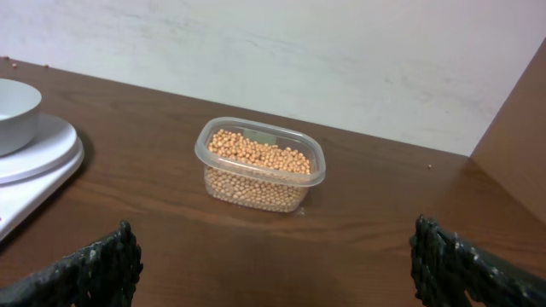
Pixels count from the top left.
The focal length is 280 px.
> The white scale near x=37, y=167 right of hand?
nope
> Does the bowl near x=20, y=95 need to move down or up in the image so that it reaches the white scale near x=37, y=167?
down
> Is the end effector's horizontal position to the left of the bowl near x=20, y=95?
nope
